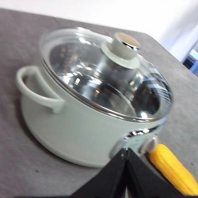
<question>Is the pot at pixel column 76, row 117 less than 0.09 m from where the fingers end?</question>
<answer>no</answer>
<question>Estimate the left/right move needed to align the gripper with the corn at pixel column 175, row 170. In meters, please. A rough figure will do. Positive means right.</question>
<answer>+0.10</answer>
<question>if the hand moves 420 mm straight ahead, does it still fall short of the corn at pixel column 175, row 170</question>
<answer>no</answer>
